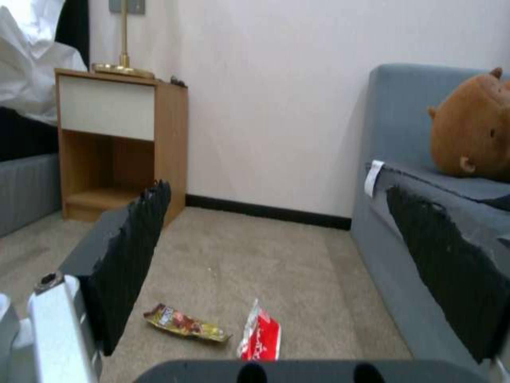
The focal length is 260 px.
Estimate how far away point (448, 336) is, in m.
0.46
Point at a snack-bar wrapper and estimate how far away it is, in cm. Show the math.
Location: (259, 344)
Edges: (245, 328), (280, 339)
Apparent size = sqrt((280 - 245)^2 + (339 - 328)^2) = 37 px
Actual size ≈ 8.6 cm
Distance from the camera = focal length * actual size / apparent size = 260 * 8.6 / 37 = 60.4 cm
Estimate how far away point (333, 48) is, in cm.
115.8
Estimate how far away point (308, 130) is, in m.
1.22
